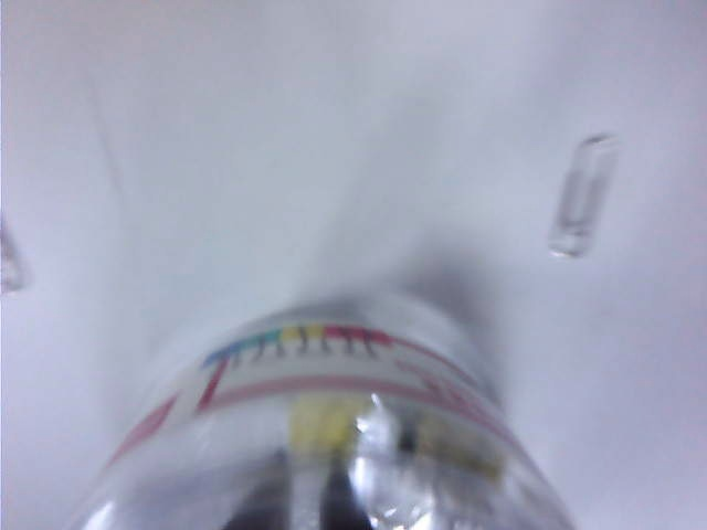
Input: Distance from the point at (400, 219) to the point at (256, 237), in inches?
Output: Approximately 1.3 in
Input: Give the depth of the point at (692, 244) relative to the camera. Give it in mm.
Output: Approximately 125 mm
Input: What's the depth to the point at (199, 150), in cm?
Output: Approximately 11.2 cm
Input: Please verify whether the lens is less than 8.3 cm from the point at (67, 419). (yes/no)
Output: No
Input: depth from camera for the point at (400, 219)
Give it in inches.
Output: Approximately 4.7 in
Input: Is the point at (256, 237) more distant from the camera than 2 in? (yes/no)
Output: Yes
